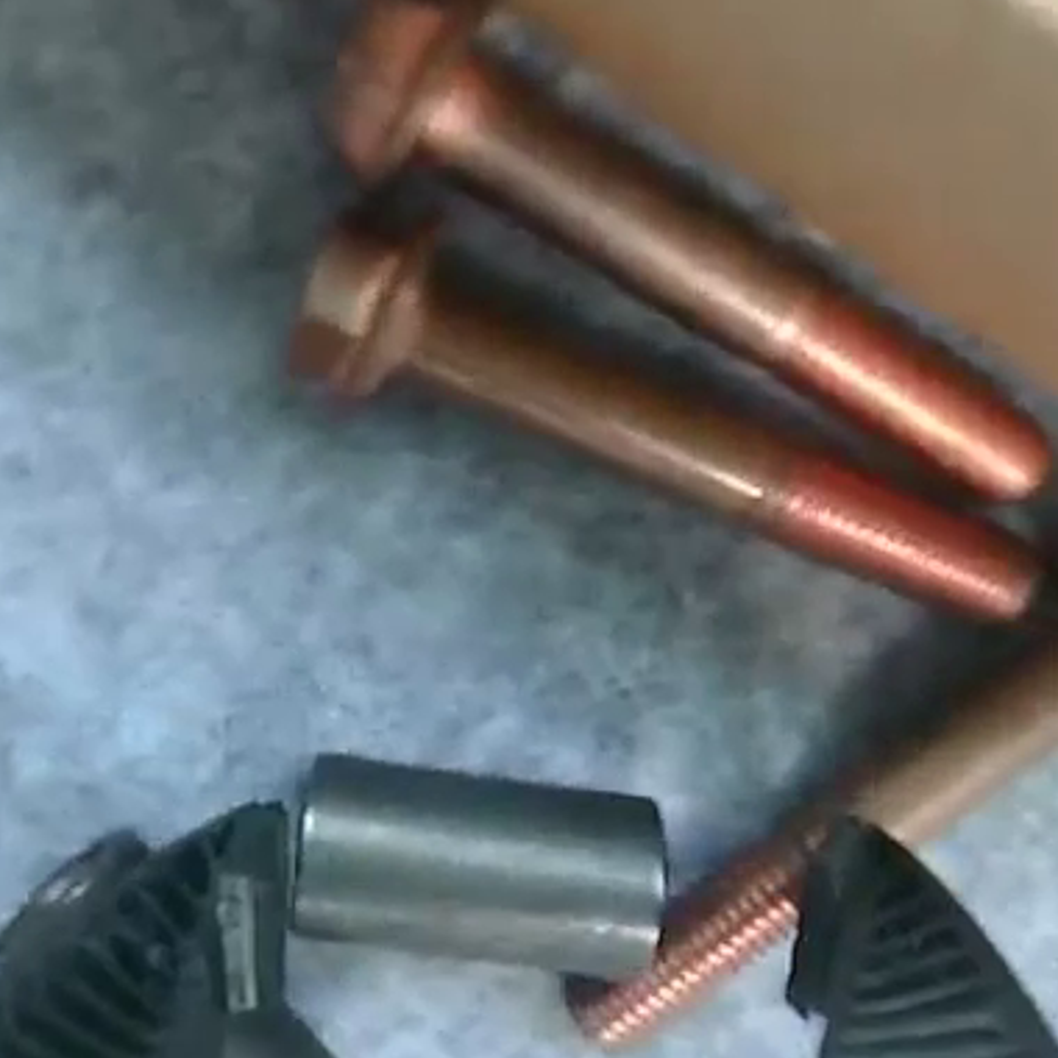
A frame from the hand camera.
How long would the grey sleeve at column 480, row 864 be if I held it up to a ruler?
Approx. 3 cm
